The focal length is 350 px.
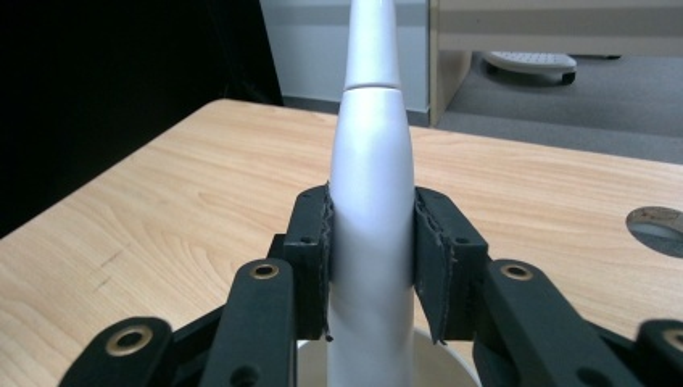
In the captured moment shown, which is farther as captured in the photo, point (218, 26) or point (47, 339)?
point (218, 26)

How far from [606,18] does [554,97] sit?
1.757ft

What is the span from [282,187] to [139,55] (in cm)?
108.0

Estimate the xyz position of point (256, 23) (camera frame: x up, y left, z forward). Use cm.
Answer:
(65.8, 32.6, 135.2)

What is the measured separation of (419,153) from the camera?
36.0 centimetres

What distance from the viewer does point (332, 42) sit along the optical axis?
146.0 centimetres

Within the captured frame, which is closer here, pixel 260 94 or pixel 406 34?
pixel 406 34

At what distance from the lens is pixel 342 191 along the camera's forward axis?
8.9 cm

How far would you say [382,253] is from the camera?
0.086 meters

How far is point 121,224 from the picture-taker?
0.349 metres

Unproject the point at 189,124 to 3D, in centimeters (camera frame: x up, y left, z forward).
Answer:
(9.6, 21.5, 49.5)

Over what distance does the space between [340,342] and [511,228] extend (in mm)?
225

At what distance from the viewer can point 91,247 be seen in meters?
0.331

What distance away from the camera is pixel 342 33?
4.650ft

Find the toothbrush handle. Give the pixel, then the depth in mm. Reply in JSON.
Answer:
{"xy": [371, 212], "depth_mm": 87}

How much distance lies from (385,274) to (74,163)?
4.189 ft

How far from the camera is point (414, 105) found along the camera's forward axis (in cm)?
143.9

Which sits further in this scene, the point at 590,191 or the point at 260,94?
the point at 260,94
